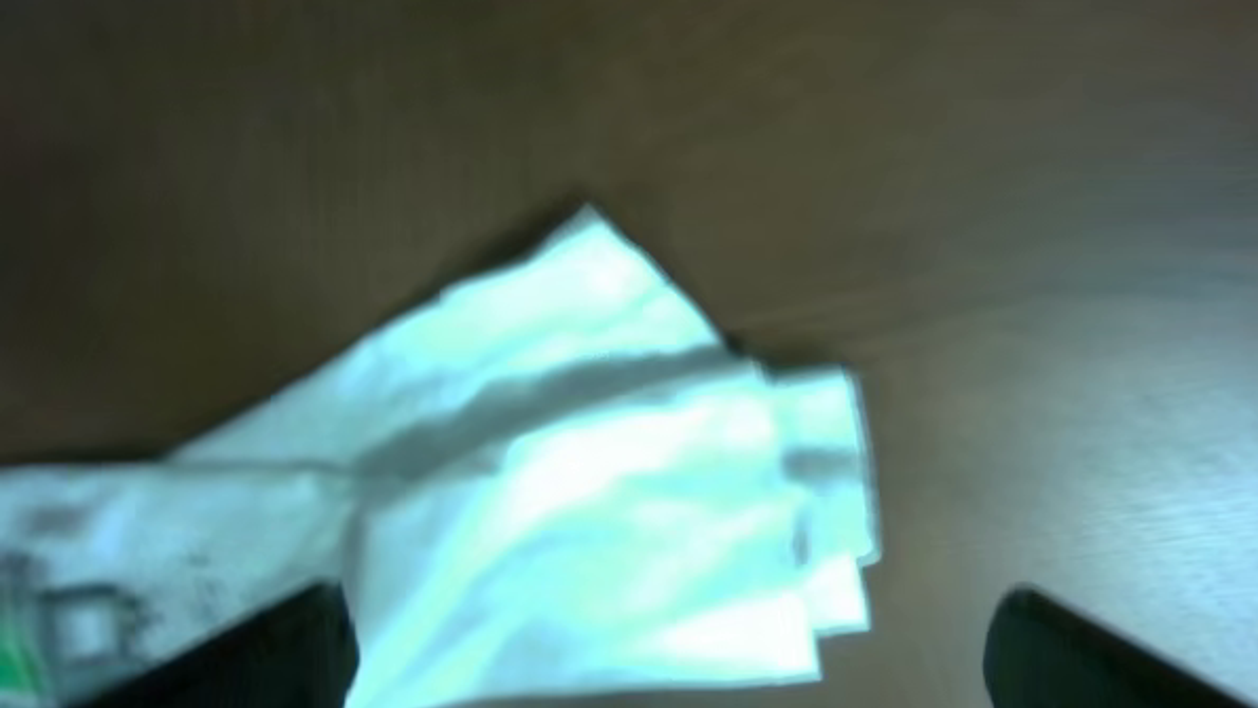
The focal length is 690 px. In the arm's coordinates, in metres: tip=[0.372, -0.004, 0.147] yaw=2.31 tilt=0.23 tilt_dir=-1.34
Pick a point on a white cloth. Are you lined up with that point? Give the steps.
White cloth: at (576, 497)
Spot straight below the gripper: (761, 335)
Error right in the picture ≈ -0.068 m
Error up in the picture ≈ -0.068 m
Picture right, in the arm's axes = (cos(yaw), sin(yaw)) = (cos(2.31), sin(2.31)) = (-0.674, 0.739)
Picture up, in the arm's axes = (-sin(yaw), cos(yaw)) = (-0.739, -0.674)
Move = error right × picture right + error up × picture up = -0.068 × (-0.674, 0.739) + (-0.068) × (-0.739, -0.674) = (0.096, -0.004) m
Goal = tip + move = (0.372, -0.004) + (0.096, -0.004) = (0.468, -0.008) m
Distance to move = √(0.096² + (-0.004)²) = 0.096 m
Lined up (within 0.02 m)? 0.096 ≥ 0.02, so no
